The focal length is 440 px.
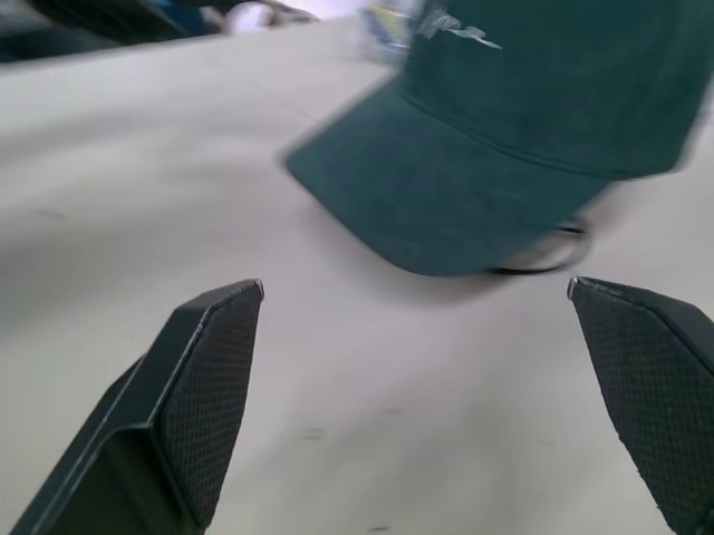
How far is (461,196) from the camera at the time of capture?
0.26m

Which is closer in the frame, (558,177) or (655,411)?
(655,411)

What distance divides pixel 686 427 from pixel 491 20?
255 millimetres

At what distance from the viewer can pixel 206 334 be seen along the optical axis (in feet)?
0.23

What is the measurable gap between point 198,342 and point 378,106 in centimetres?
27.6

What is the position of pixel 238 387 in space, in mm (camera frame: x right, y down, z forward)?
(-22, 23, 84)

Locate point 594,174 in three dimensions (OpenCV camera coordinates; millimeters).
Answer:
(147, -56, 265)

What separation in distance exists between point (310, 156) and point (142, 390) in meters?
0.26

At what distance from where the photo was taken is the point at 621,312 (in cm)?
8.2

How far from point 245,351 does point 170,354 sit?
2.5 cm

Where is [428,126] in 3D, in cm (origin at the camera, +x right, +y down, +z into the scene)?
(5.1, -9.3, 29.0)

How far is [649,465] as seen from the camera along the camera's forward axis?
0.07 metres

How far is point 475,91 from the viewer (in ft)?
0.89

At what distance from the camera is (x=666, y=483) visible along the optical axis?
0.227 feet

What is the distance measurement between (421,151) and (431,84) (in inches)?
1.87

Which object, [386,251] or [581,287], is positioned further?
[386,251]

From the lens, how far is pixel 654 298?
79 mm

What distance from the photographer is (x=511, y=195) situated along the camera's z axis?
0.26 m

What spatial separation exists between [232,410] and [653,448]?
73 mm

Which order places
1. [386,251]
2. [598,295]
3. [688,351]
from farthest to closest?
[386,251] > [598,295] > [688,351]

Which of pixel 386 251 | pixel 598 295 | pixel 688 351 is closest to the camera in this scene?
pixel 688 351

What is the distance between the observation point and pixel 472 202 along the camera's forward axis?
26.1 cm
